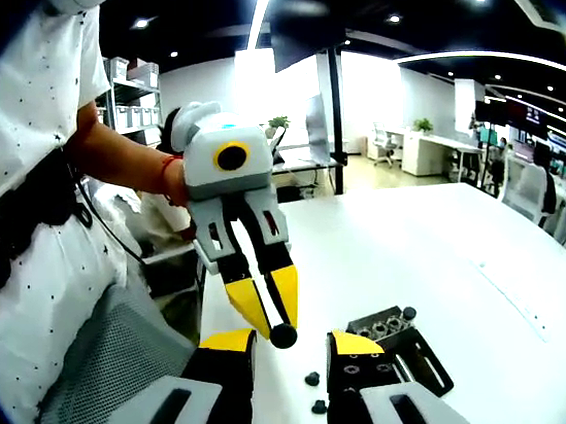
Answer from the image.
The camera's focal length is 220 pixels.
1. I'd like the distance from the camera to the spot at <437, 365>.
18.5 cm
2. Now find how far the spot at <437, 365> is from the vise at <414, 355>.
5.0 cm
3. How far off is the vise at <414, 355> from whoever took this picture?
19.7 cm
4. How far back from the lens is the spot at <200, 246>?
16.7 cm
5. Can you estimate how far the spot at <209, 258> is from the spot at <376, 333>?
21.5 cm
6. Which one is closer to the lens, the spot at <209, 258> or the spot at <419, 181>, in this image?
The spot at <209, 258>
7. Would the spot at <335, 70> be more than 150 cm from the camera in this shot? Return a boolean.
False
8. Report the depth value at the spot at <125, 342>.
17.2 cm
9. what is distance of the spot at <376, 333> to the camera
22.1 cm
